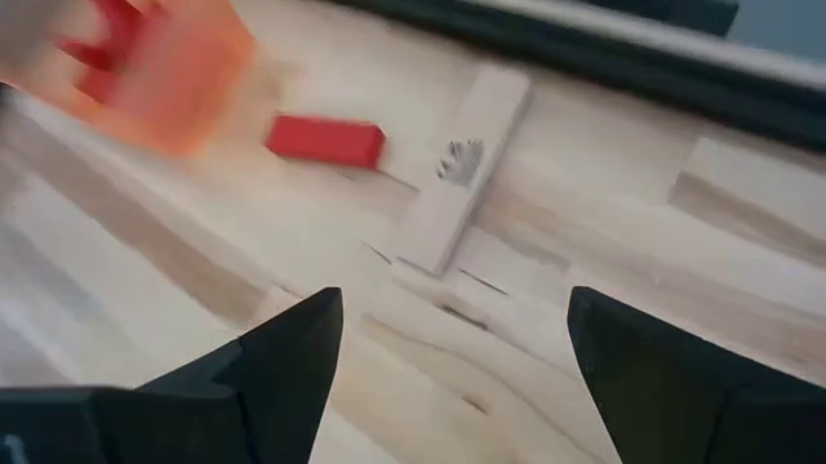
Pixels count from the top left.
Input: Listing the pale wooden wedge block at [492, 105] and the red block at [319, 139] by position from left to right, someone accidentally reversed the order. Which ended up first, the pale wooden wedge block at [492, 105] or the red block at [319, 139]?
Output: The pale wooden wedge block.
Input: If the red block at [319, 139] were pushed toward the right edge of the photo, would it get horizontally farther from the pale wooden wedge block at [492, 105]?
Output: No.
